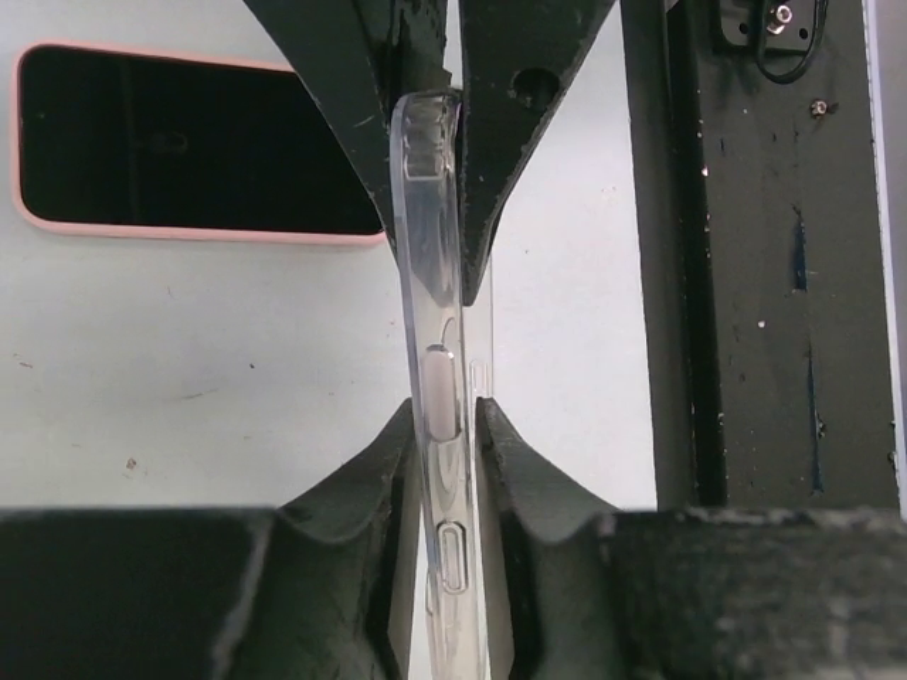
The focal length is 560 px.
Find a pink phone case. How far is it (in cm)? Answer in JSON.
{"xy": [61, 227], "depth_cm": 22.0}
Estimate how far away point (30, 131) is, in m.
0.216
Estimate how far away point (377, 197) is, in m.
0.122
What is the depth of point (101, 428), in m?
0.228
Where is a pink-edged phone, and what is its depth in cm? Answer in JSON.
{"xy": [139, 145], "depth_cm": 22.5}
